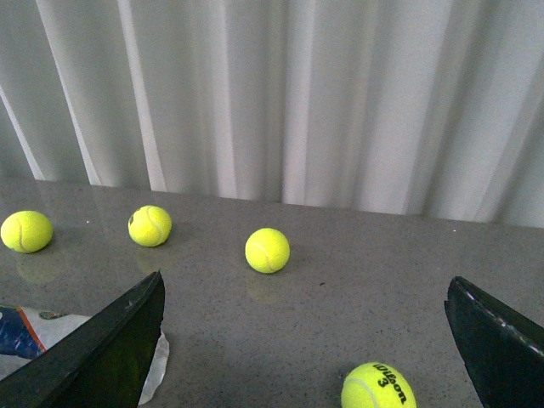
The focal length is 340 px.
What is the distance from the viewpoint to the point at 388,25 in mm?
526

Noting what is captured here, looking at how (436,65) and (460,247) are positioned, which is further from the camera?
(460,247)

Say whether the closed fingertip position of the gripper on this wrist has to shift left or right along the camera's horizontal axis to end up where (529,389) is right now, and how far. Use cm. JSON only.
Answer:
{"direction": "right", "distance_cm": 4.7}

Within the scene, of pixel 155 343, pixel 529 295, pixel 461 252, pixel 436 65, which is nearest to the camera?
pixel 155 343

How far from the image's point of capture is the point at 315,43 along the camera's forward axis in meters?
0.54

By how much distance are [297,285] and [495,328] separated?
1.411ft

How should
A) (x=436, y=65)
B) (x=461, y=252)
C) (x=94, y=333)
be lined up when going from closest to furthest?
(x=94, y=333) < (x=436, y=65) < (x=461, y=252)

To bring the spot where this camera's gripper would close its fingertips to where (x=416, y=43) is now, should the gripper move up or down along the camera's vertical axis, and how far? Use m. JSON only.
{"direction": "up", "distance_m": 0.279}

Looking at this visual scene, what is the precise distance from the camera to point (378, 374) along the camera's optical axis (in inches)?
12.09

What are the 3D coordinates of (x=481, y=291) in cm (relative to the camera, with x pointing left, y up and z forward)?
(-5.6, -2.3, 9.0)

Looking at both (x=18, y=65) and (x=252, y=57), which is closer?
(x=252, y=57)

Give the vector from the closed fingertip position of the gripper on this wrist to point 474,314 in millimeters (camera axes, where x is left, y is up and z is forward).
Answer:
(-44, -5, -14)

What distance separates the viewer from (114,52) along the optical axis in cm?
60.9

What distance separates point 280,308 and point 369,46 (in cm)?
43.7

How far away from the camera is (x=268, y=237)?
0.50 meters

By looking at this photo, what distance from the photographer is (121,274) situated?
514 mm

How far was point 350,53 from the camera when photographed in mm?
555

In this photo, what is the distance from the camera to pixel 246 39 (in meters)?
0.55

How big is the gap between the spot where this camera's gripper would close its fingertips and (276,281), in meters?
0.41

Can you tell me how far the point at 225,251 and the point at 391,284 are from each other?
0.876 feet

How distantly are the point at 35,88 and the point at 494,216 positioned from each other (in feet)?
3.12

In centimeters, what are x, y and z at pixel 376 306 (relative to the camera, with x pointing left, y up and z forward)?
(-14.5, -13.6, 46.7)

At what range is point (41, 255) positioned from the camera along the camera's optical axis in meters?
0.55

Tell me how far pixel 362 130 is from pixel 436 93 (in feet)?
0.44

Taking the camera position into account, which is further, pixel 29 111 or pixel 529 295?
pixel 29 111

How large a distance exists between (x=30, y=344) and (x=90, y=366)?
340 millimetres

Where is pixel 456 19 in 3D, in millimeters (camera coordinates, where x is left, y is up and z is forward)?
(-281, 287, 510)
